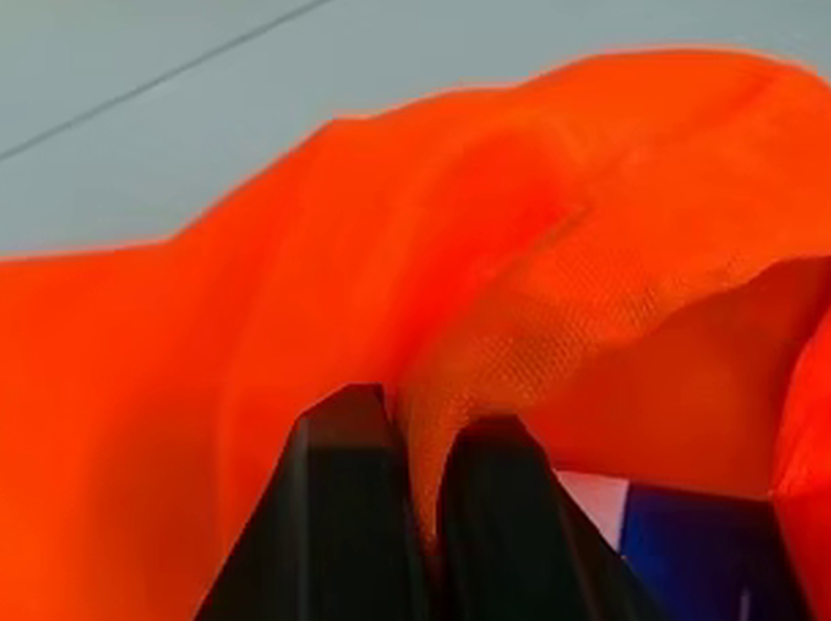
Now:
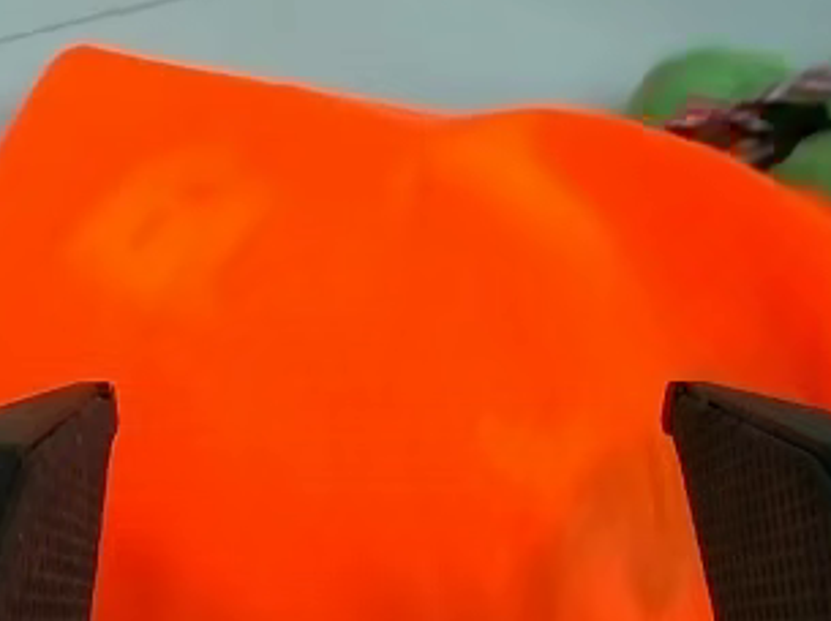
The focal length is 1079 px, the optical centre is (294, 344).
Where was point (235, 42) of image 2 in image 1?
[250, 111]
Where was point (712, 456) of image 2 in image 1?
on the gripper
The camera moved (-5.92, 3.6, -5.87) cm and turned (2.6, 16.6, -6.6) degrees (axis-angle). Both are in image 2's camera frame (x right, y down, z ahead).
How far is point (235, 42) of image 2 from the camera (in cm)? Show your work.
Match in image 1: (250, 111)
Lens distortion: small
Corrected for the turn = (250, 111) rotated by (-2.6, -16.6, 6.6) degrees = (-47, 129)
Shift in x = -47 - 235 = -282 px
Pixels from centre = -47 - 294 = -341 px
Depth = (focal length * move right - pixels from centre * move ahead) / shift = (1079 * (-5.92) - (-341) * (-5.87)) / (-282) = (-6387.68 - 2001.67) / (-282) = -8389.35 / (-282) = 29.7 cm
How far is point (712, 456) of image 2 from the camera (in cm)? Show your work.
Match in image 1: it moves with the camera, so can't triangulate
Depth: about 9.8 cm
